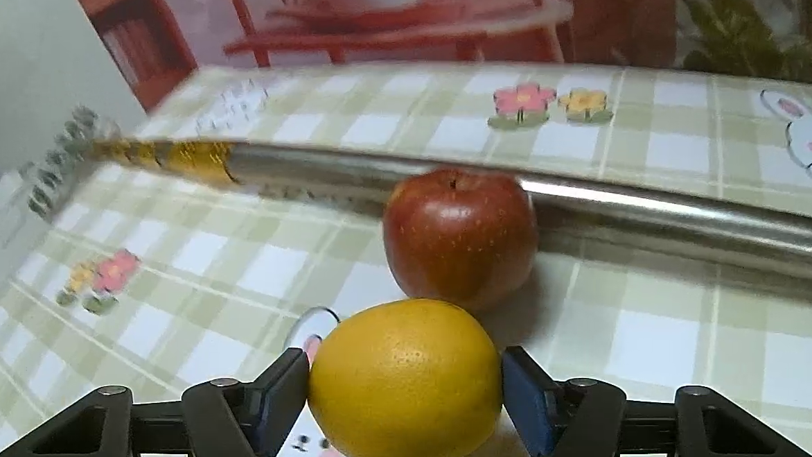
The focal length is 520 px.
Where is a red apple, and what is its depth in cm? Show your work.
Position in the image: (459, 235)
Endpoints: (383, 233), (536, 248)
Size in the image = sqrt((536 - 383)**2 + (248 - 233)**2) = 154 px
Real size ~ 6.0 cm
Distance = focal length * real size / size in the image = 520 * 6.0 / 154 = 20.3 cm
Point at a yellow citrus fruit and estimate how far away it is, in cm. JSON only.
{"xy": [403, 383], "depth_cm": 12.1}
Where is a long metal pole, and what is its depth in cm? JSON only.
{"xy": [670, 225], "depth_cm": 19.7}
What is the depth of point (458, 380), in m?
0.122
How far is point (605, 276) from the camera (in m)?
0.217
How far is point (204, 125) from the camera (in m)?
0.439
